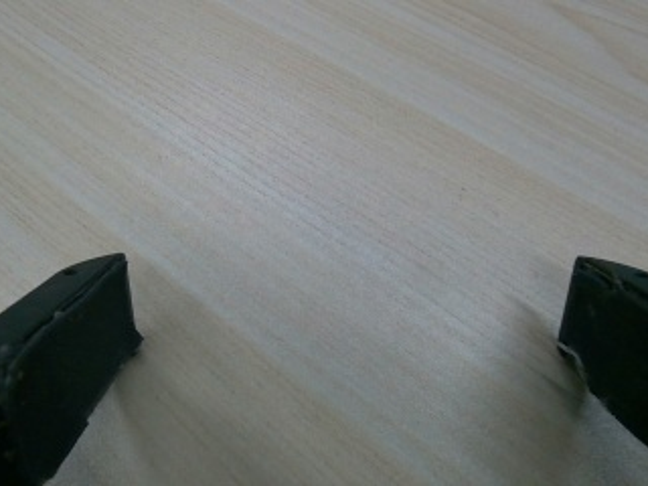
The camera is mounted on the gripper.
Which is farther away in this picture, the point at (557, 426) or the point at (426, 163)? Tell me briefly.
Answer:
Farther: the point at (426, 163)
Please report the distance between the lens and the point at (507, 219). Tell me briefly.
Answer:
Somewhere near 11.7 cm.
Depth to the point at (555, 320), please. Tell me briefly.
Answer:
10.7 cm.
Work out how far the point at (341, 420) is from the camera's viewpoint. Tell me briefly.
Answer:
9.6 cm from the camera.
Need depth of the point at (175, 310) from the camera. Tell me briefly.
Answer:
10.5 cm.
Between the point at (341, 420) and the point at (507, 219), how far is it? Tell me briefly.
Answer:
About 6.7 cm, straight-line.
